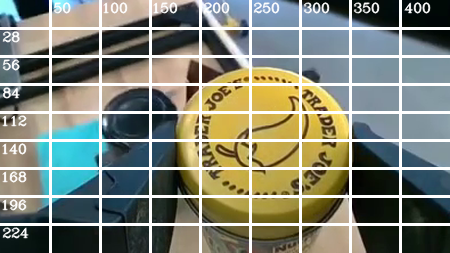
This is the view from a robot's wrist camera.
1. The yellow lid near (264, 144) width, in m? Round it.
0.04 metres
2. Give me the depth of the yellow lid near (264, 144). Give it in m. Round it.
0.09 metres
